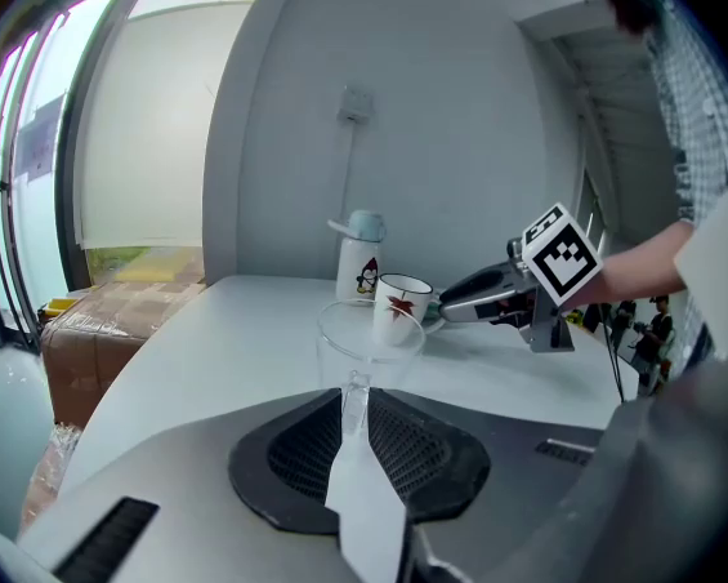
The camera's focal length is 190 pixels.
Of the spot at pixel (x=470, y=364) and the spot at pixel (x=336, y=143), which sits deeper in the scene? The spot at pixel (x=336, y=143)
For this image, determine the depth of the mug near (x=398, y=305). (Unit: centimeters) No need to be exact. 25 cm
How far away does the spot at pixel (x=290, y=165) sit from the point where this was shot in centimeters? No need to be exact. 44 cm
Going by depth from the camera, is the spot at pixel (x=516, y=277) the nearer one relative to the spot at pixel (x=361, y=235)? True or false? True
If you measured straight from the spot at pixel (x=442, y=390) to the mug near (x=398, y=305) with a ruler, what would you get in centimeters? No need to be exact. 12 cm
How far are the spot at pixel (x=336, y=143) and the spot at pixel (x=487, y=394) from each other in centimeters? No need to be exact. 64 cm
